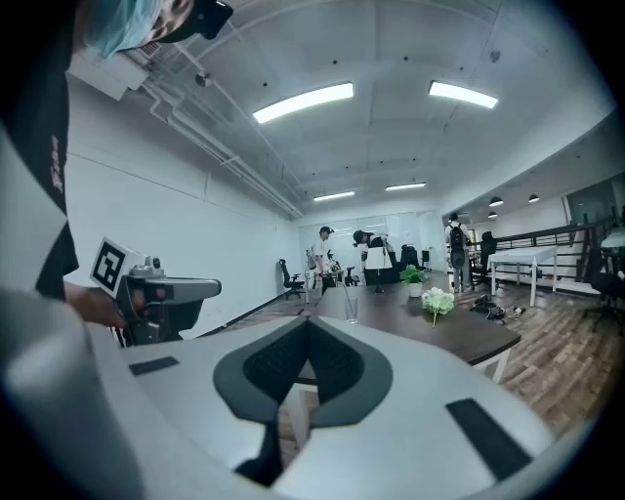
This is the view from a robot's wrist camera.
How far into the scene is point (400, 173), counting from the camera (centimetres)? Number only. 408
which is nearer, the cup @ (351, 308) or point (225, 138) cup @ (351, 308)
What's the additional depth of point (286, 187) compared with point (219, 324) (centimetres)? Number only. 272
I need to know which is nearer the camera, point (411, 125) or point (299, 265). point (411, 125)
